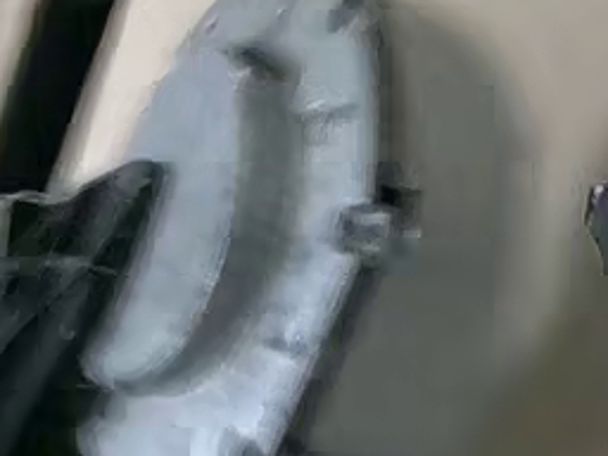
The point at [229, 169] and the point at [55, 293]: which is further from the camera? point at [55, 293]
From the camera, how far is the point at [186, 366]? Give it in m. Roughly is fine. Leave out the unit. 0.12
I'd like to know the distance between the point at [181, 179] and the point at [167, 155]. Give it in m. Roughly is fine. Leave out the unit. 0.01
